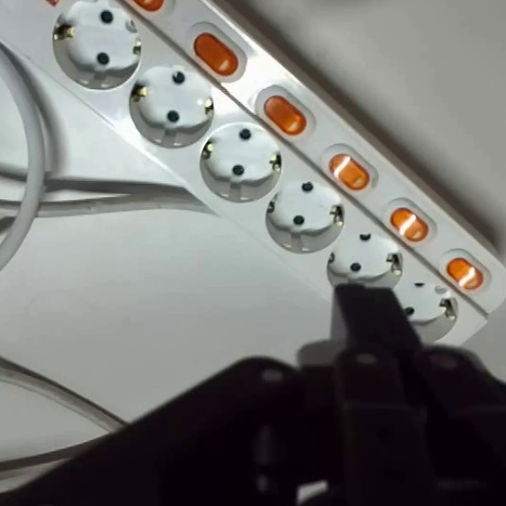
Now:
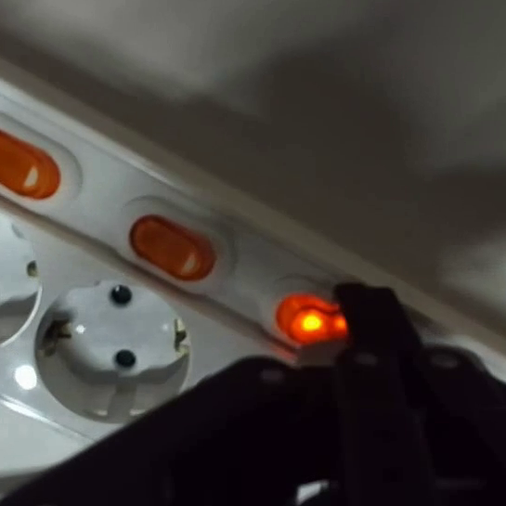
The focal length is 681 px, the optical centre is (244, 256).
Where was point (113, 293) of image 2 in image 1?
[174, 76]
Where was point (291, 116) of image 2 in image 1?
out of view
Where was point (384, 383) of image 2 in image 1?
on the gripper
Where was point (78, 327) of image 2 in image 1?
[148, 91]
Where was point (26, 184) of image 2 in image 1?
[145, 1]
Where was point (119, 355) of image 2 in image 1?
[169, 113]
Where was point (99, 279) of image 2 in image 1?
[172, 64]
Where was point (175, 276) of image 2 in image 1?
[215, 71]
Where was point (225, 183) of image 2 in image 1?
[250, 23]
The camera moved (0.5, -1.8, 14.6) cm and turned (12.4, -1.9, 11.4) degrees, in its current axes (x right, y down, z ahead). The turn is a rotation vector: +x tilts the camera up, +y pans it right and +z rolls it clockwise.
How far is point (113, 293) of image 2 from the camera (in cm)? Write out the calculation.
In image 1: (174, 76)
Lens distortion: small
With the camera's turn undone = (174, 76) rotated by (-12.4, 1.9, -11.4) degrees = (180, 241)
Parallax in x = 180 − 113 = 67 px
Pixels from centre = 180 − 244 = -64 px
Depth = (focal length × move right − pixels from centre × move ahead) ÷ parallax = (681 × 0.5 − (-64) × 14.6) ÷ 67 = (340.5 − (-934.4)) ÷ 67 = 1274.9 ÷ 67 = 19.0 cm
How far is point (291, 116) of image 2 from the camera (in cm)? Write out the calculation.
In image 1: out of view, so can't triangulate
Depth by eye ≈ 19.5 cm
